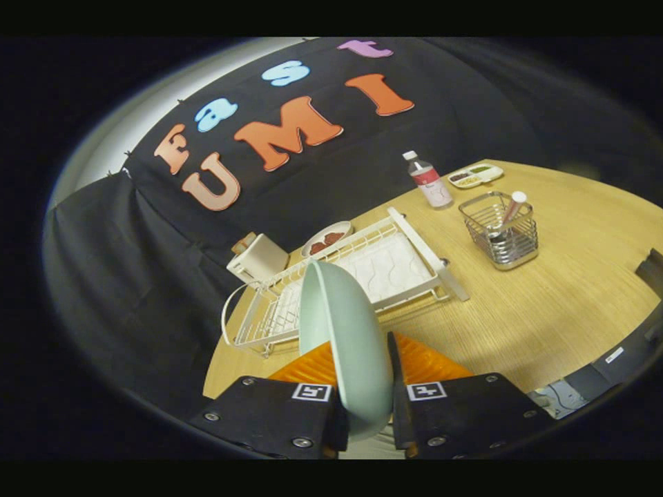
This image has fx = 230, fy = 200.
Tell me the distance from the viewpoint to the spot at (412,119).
around 0.653 meters
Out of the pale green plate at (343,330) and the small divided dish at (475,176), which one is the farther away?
the small divided dish
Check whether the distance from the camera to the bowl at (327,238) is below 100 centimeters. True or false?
true
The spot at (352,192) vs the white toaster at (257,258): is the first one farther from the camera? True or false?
true
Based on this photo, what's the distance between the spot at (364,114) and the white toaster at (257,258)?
around 0.676 meters
